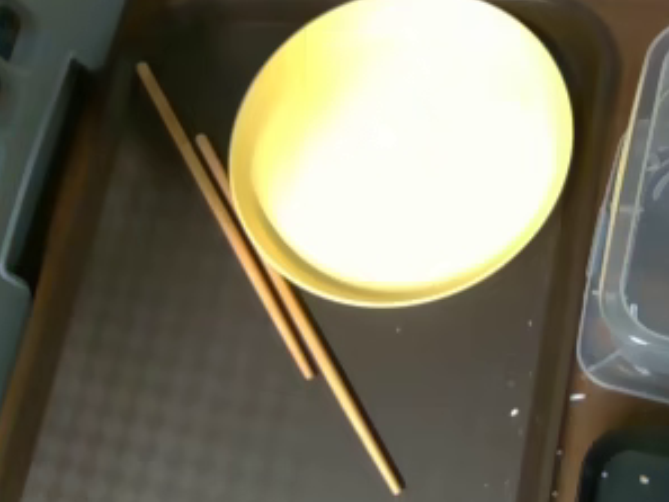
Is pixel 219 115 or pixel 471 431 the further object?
pixel 219 115

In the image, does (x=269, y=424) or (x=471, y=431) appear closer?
(x=471, y=431)

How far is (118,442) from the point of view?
0.407 metres

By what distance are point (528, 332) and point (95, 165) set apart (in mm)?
286

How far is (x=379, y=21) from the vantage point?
1.410 feet

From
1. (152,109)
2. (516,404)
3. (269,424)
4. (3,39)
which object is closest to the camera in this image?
(516,404)

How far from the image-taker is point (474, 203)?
1.299 feet

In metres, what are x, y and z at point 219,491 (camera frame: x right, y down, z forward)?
(-0.062, 0.129, 0.383)

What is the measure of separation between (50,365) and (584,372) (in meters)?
0.302

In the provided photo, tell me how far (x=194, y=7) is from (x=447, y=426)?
12.29 inches

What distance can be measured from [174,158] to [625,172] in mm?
271

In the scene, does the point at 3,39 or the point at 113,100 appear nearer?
the point at 3,39

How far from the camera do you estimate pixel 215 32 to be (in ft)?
1.558

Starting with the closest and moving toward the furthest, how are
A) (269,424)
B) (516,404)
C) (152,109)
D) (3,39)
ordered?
(516,404)
(269,424)
(3,39)
(152,109)

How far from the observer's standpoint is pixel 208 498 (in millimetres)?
383

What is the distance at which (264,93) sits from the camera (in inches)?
17.03

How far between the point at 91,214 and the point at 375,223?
0.183 m

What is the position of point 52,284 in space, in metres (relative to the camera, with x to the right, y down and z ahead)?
(-0.176, 0.021, 0.448)

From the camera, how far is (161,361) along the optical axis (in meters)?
0.415

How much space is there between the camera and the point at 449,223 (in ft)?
1.300

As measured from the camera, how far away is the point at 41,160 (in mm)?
453

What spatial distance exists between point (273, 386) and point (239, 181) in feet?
0.387

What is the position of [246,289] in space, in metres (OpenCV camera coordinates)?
(-0.050, 0.022, 0.415)
